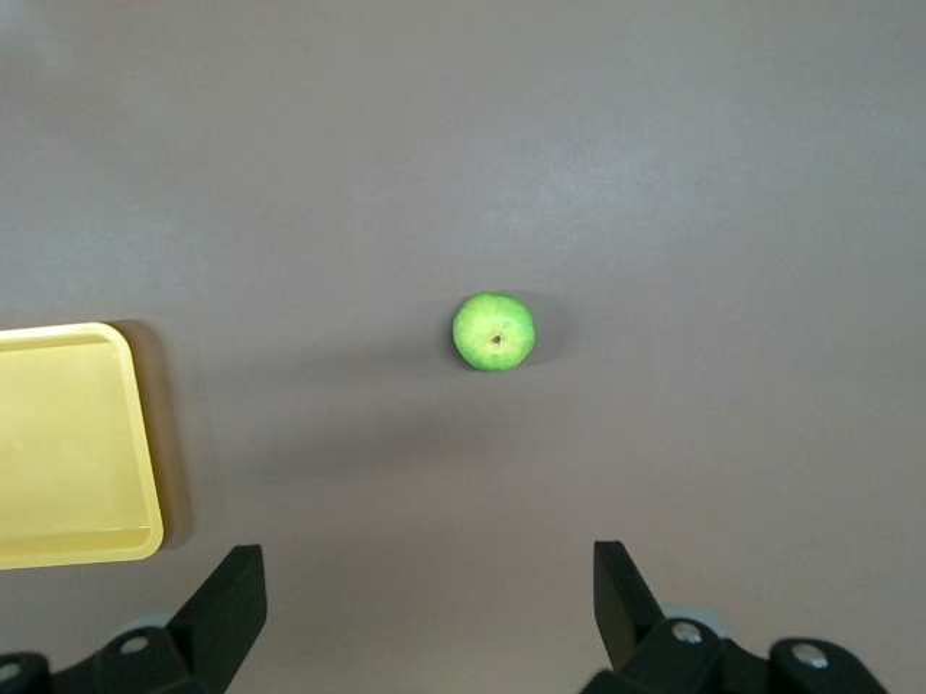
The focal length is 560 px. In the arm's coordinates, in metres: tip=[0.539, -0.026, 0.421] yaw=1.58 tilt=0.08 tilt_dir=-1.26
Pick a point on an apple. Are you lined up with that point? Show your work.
Apple: at (494, 333)
Going straight down, the gripper lands at: (480, 359)
Gap right in the picture ≈ 0.012 m
Gap up in the picture ≈ 0.025 m
Picture right, in the arm's axes = (cos(yaw), sin(yaw)) = (cos(1.58), sin(1.58)) = (-0.009, 1.000)
Picture up, in the arm's axes = (-sin(yaw), cos(yaw)) = (-1.000, -0.009)
Move = gap right × picture right + gap up × picture up = 0.012 × (-0.009, 1.000) + 0.025 × (-1.000, -0.009) = (-0.025, 0.012) m
Goal = tip + move = (0.539, -0.026) + (-0.025, 0.012) = (0.514, -0.014) m
Distance to move = √((-0.025)² + 0.012²) = 0.028 m
Lined up (within 0.02 m)? 0.028 ≥ 0.02, so no
